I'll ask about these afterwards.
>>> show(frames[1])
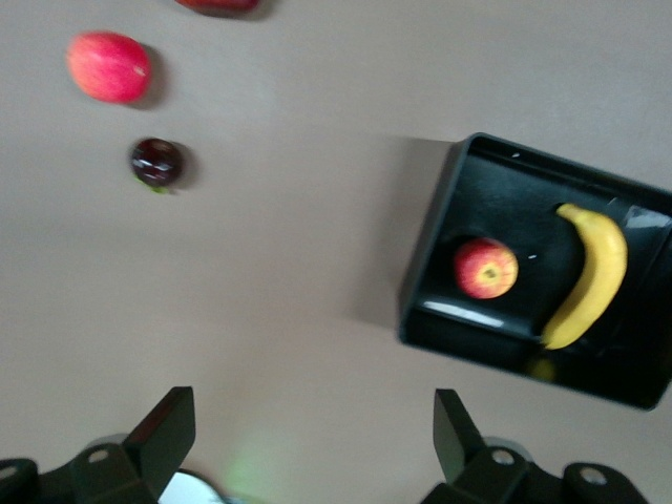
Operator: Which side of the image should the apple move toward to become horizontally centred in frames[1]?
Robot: left
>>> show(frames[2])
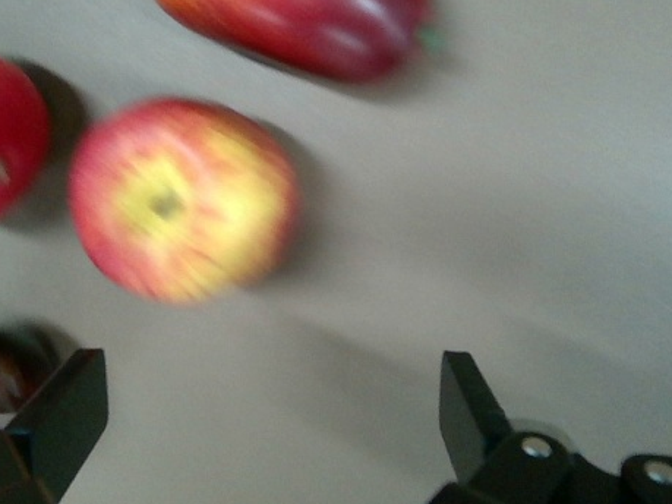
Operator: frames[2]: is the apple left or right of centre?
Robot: left
